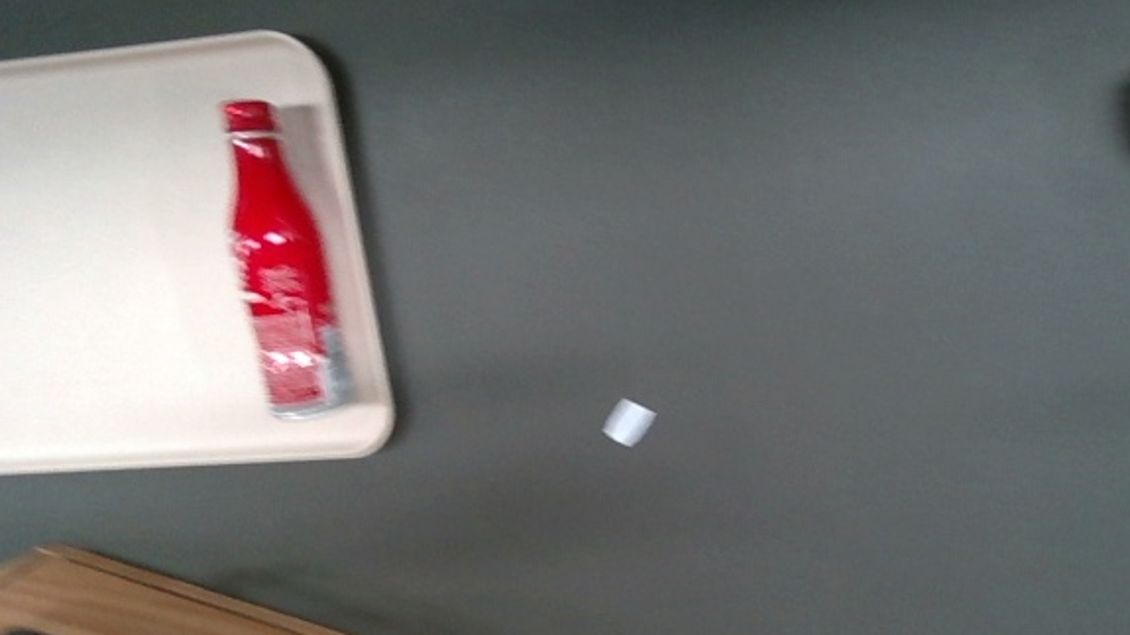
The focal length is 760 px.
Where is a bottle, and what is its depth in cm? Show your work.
Location: (278, 244)
Endpoints: (242, 101), (316, 413)
Size in pixels = √((316 - 242)² + (413 - 101)²) = 321 px
True size ≈ 19.2 cm
Depth = focal length × true size / size in pixels = 760 × 19.2 / 321 = 45.5 cm
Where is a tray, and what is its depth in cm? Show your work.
Location: (128, 358)
Endpoints: (177, 41), (197, 463)
Size in pixels = √((197 - 177)² + (463 - 41)²) = 422 px
True size ≈ 27.9 cm
Depth = focal length × true size / size in pixels = 760 × 27.9 / 422 = 50.2 cm
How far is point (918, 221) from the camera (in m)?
0.450
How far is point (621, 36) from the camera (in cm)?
43.7
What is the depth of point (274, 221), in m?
0.453
